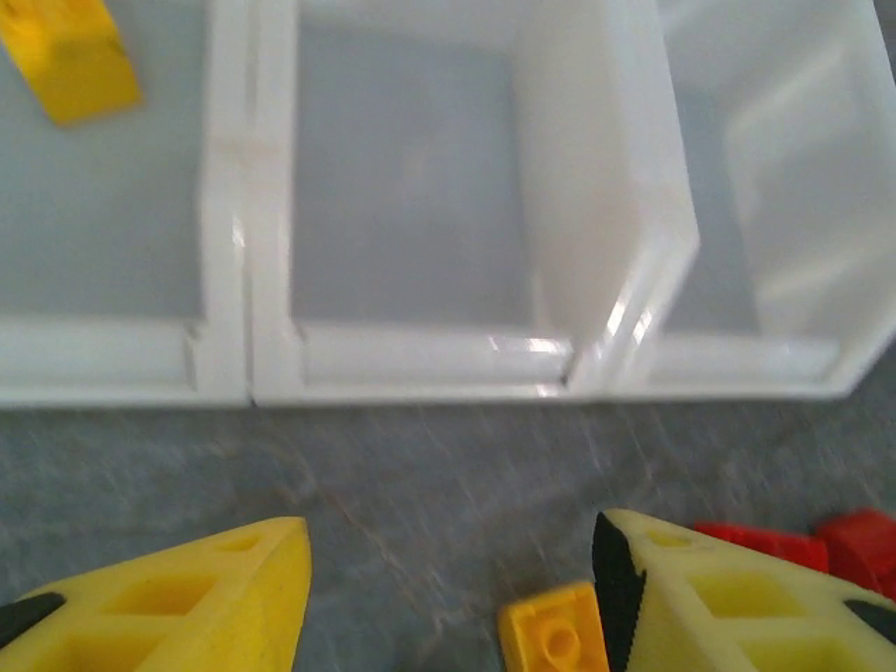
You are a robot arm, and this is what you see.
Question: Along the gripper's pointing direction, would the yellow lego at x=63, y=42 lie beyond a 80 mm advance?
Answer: Yes

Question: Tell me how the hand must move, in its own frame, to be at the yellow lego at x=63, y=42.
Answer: Move the gripper 12.2 cm left, 8.1 cm up and 12.4 cm forward.

